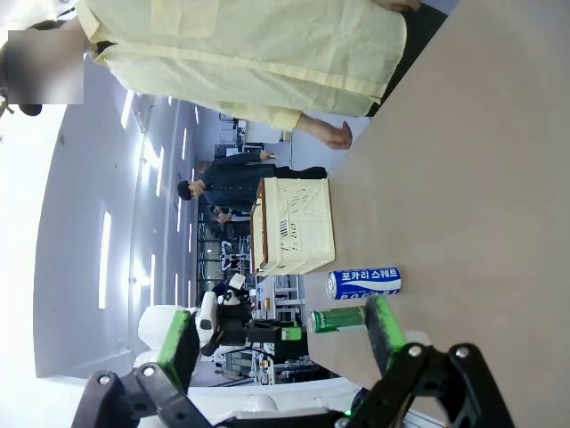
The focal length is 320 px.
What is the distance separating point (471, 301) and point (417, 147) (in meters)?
0.249

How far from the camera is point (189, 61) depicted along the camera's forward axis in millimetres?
558

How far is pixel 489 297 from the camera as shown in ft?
1.026

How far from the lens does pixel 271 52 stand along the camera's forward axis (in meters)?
0.557

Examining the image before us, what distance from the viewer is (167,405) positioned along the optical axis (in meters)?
0.081

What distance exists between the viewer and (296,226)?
2.696 ft

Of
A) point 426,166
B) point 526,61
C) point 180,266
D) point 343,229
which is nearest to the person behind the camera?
point 526,61

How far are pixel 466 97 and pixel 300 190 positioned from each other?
0.554 metres

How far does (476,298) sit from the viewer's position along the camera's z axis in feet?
1.098

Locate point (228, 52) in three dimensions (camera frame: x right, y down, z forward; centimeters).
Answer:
(-9.7, -32.3, 54.9)

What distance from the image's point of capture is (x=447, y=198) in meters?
0.400

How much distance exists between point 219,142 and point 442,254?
15.507 feet

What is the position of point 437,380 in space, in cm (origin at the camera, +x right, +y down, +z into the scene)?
(5.1, 5.0, 8.8)

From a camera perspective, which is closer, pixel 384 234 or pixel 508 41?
pixel 508 41

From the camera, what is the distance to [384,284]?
0.508 m

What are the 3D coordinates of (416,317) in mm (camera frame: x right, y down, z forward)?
(215, 148, 469)

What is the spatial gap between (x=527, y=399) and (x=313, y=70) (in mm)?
641

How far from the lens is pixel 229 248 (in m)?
4.764

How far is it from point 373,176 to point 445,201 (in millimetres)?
248

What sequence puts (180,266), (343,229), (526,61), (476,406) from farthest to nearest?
(180,266) → (343,229) → (526,61) → (476,406)

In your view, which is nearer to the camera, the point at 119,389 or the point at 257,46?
the point at 119,389

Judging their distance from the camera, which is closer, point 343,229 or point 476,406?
point 476,406

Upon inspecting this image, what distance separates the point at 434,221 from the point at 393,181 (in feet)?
0.470
